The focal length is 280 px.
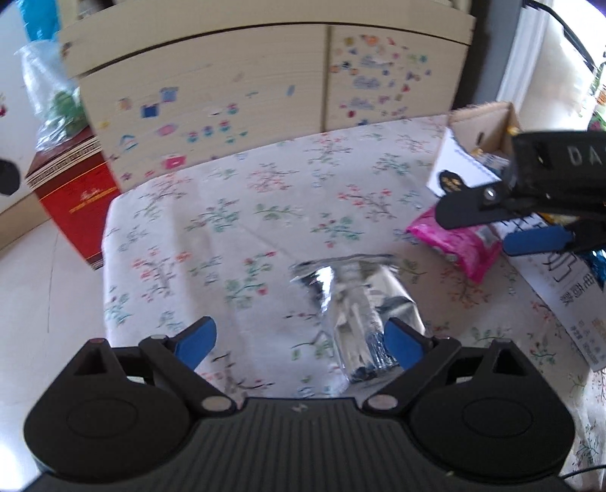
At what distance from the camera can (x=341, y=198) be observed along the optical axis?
26.6cm

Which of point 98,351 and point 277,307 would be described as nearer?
point 98,351

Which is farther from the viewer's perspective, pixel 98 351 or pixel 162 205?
pixel 162 205

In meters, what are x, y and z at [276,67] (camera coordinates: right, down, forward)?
(-0.025, -0.202, 0.257)

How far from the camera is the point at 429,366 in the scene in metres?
0.074

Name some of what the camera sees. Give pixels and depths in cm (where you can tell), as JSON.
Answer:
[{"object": "cardboard box", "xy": [489, 125], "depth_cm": 26.3}, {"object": "white printed carton", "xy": [561, 280]}, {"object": "floral tablecloth", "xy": [235, 227], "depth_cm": 24.4}, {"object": "silver foil snack pack", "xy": [356, 307]}, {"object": "pink snack pack", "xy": [458, 242], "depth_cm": 19.7}, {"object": "red box", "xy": [72, 197], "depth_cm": 39.7}]

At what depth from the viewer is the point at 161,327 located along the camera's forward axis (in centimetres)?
18.3

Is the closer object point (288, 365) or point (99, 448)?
point (99, 448)

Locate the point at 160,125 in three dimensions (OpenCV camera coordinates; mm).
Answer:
(-147, -137, 250)

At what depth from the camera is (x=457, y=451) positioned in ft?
0.131

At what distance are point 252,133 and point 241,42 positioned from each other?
0.375 feet

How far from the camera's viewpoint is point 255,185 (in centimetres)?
28.2

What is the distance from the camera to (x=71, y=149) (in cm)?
34.0

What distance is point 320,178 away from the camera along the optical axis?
288 mm

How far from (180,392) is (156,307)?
0.151 m

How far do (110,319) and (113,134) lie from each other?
0.189m

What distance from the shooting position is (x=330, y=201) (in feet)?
0.868

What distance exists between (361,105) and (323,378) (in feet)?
1.111
